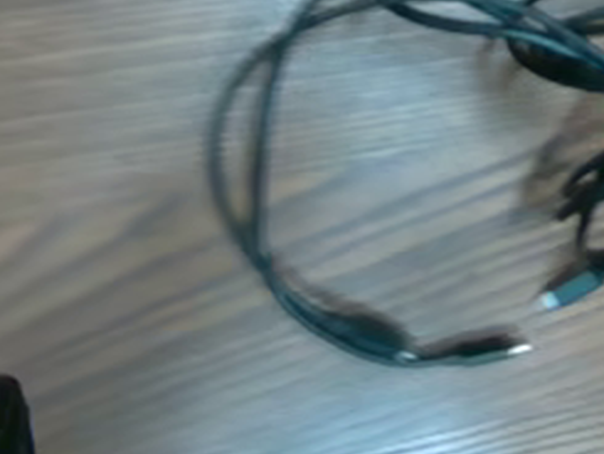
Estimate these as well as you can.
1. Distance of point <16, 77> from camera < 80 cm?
yes
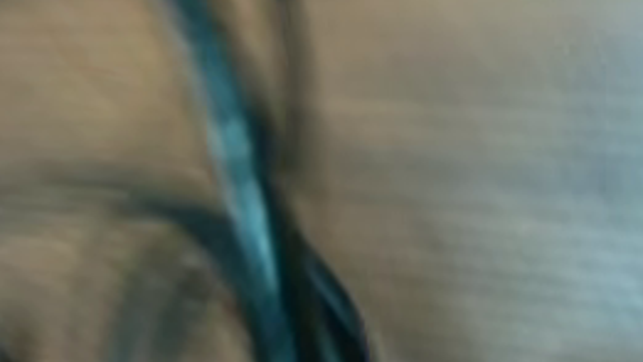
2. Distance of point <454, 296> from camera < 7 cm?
no
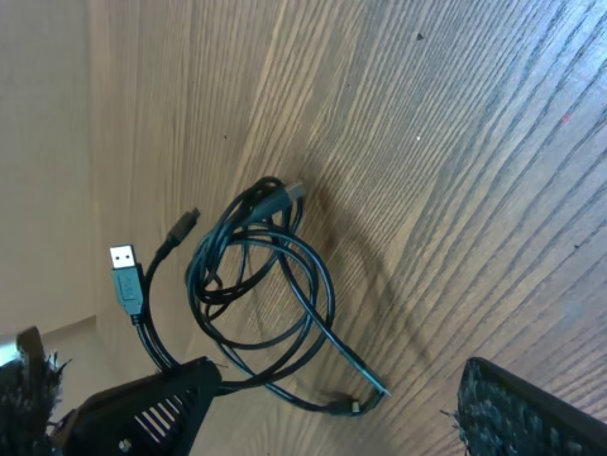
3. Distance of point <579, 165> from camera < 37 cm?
yes
